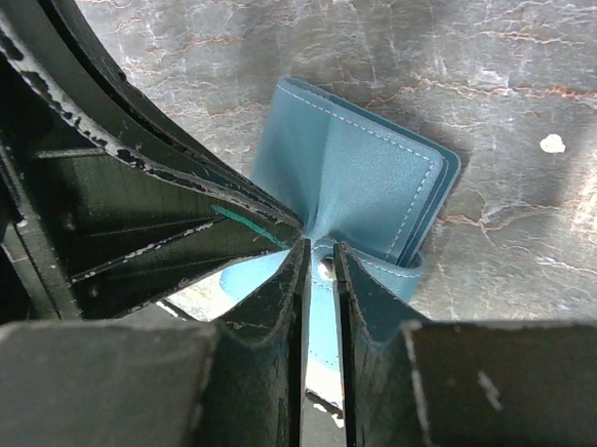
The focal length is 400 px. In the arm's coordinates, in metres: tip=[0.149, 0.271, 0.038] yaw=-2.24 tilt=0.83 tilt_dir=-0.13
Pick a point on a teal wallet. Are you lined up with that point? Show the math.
Teal wallet: pixel (365, 183)
Spot straight below the gripper: (327, 246)
Offset right in the picture ≈ 0.014 m
Offset up in the picture ≈ 0.025 m
Picture right, in the arm's axes = (cos(yaw), sin(yaw)) = (cos(-2.24), sin(-2.24)) = (-0.620, -0.784)
Picture up, in the arm's axes = (-sin(yaw), cos(yaw)) = (0.784, -0.620)
Move = offset right × picture right + offset up × picture up = 0.014 × (-0.620, -0.784) + 0.025 × (0.784, -0.620) = (0.011, -0.026) m
Target = tip + move = (0.149, 0.271) + (0.011, -0.026) = (0.160, 0.245) m
Distance to move = √(0.011² + (-0.026)²) = 0.028 m
Lined up (within 0.02 m)? 0.028 ≥ 0.02, so no
